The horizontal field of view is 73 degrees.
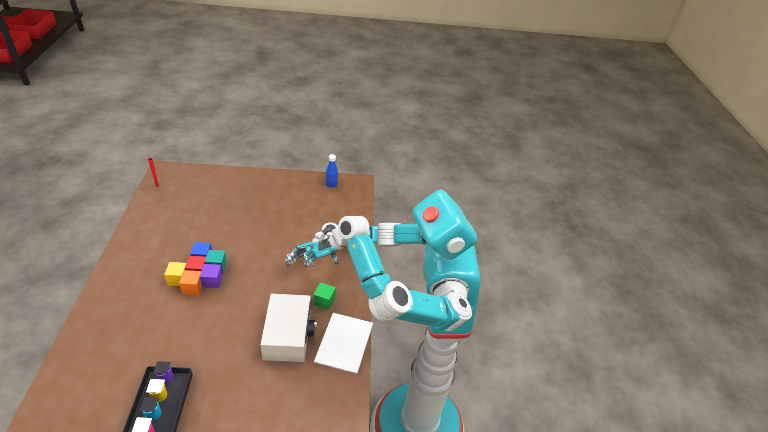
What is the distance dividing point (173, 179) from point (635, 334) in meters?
2.403

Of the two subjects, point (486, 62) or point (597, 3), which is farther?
point (597, 3)

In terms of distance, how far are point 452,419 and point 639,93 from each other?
3.904m

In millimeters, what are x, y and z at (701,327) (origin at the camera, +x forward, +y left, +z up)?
(2831, -1729, -607)

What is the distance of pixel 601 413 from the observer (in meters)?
2.406

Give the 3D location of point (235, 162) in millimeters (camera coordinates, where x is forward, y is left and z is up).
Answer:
(3536, 1010, 364)

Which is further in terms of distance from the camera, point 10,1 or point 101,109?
point 10,1

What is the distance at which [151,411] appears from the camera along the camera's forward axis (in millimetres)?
1270

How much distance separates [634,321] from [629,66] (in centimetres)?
334.8

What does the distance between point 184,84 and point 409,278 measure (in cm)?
261.7

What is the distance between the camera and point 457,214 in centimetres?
129.7

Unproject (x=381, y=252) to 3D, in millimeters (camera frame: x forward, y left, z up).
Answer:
(3036, 15, -213)

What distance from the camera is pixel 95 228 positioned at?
298.1 cm

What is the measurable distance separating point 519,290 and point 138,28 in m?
4.252

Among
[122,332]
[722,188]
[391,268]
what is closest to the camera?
[122,332]

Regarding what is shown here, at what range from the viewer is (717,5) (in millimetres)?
4935

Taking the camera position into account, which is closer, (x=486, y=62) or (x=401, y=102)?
(x=401, y=102)

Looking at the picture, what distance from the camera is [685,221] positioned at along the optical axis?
137.31 inches

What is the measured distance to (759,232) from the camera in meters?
3.470

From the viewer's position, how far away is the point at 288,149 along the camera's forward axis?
3696 mm

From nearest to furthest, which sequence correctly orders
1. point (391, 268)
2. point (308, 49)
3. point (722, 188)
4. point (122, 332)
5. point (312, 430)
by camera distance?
1. point (312, 430)
2. point (122, 332)
3. point (391, 268)
4. point (722, 188)
5. point (308, 49)

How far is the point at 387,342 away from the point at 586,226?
5.277 feet

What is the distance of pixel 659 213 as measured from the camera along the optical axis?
3527 millimetres
